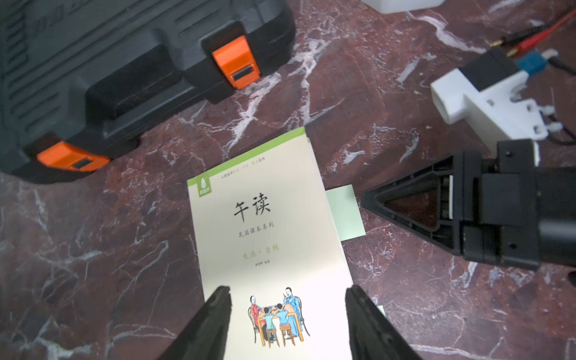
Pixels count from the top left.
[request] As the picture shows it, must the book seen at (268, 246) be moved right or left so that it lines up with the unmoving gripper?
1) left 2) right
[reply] 2) right
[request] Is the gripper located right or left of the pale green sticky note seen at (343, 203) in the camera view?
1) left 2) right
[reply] 1) left
